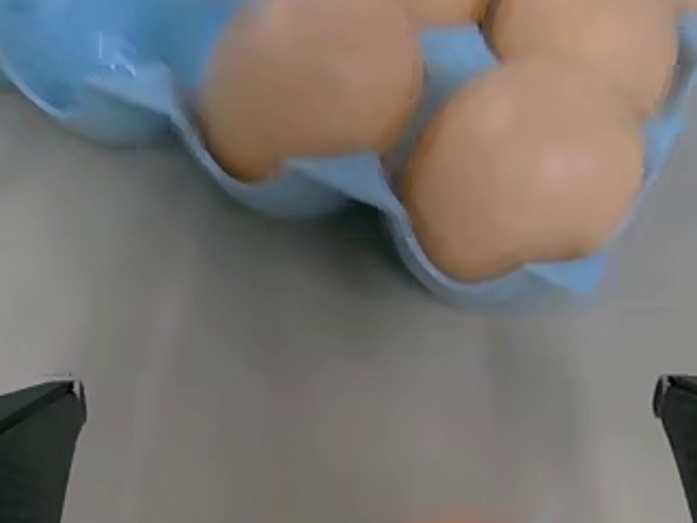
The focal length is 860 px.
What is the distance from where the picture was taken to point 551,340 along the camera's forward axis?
0.582 ft

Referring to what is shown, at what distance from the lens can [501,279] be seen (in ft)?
0.51

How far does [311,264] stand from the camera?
18.9 cm

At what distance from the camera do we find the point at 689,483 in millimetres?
95

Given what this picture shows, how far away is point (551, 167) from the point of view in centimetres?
15.2

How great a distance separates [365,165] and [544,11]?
0.06 m

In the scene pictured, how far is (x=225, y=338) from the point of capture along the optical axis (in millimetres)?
173

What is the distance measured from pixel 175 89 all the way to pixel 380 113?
0.144 feet

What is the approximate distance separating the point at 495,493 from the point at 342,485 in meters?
0.03

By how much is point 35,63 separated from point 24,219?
1.39 inches

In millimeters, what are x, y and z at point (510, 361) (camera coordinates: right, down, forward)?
(33, 21, 174)

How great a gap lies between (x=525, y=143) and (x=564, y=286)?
0.085 feet

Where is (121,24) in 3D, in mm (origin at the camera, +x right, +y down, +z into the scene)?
(-53, -55, 204)

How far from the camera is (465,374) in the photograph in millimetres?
171

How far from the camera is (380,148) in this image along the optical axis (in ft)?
0.55

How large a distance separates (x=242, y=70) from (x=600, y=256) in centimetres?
7.6

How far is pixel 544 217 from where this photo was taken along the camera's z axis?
0.15 metres

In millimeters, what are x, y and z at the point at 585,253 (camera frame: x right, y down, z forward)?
(43, -1, 156)
